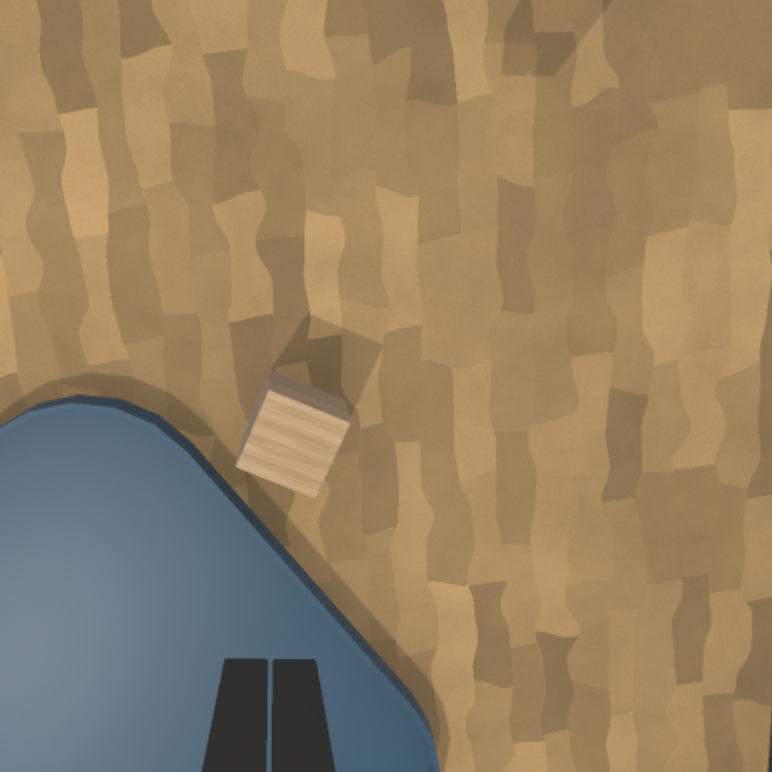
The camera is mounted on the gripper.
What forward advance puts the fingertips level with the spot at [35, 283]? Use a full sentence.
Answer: Projected onto the approach axis, the distance from the fingertips to the spot at [35, 283] comes to 18.7 cm.
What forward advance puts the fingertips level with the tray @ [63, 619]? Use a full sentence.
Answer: Projected onto the approach axis, the distance from the fingertips to the tray @ [63, 619] comes to 18.5 cm.
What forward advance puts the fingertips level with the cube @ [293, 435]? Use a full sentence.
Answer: Projected onto the approach axis, the distance from the fingertips to the cube @ [293, 435] comes to 15.3 cm.
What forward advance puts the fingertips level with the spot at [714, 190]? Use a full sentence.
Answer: Projected onto the approach axis, the distance from the fingertips to the spot at [714, 190] comes to 18.3 cm.
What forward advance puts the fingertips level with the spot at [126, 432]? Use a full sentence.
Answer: Projected onto the approach axis, the distance from the fingertips to the spot at [126, 432] comes to 18.4 cm.
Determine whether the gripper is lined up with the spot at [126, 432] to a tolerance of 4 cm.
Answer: nope
